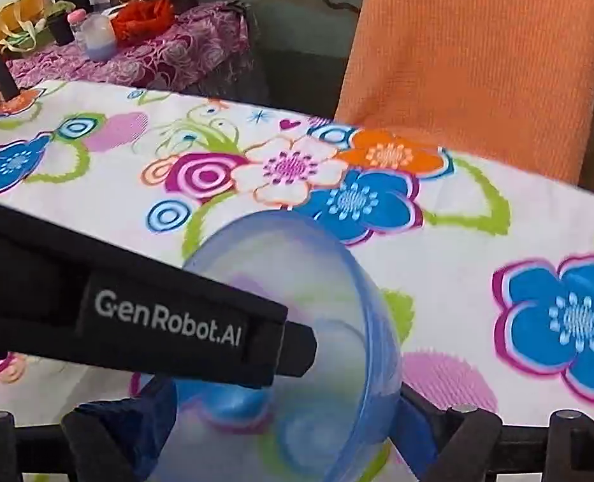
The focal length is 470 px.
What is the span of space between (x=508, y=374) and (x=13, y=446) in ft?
0.587

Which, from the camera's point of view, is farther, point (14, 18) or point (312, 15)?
point (14, 18)

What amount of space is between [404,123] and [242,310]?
2.233 ft

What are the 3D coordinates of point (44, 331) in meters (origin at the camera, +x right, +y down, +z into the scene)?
(-0.040, 0.014, 0.067)

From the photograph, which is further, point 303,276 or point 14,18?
point 14,18

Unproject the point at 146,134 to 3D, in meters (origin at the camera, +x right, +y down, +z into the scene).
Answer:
(-0.116, -0.084, 0.350)

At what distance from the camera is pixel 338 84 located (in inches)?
57.05

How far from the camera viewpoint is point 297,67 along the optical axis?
1477 millimetres

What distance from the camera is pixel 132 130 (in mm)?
359

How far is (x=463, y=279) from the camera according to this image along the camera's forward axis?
0.217 metres

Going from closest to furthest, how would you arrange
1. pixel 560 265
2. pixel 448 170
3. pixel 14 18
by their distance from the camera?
pixel 560 265, pixel 448 170, pixel 14 18

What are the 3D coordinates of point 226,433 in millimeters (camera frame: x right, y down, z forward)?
(-28, 76, 176)

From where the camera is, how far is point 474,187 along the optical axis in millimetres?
263

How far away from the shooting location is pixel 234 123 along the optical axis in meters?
0.344

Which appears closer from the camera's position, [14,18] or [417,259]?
[417,259]

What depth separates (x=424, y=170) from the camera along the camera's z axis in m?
0.277

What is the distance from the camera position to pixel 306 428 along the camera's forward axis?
174 mm

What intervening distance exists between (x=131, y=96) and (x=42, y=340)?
0.386 m

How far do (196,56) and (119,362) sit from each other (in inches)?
50.39

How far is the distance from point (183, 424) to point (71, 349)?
4.91 inches

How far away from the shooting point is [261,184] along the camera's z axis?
0.285 metres

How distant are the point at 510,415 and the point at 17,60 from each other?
1875mm

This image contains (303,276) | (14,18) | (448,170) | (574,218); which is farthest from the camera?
(14,18)
